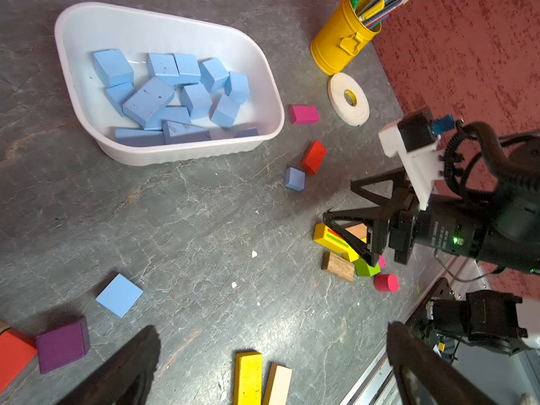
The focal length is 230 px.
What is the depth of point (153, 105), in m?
0.280
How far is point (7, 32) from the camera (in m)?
0.253
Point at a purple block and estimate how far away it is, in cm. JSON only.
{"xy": [61, 344], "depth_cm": 19.4}
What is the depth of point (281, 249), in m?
0.358
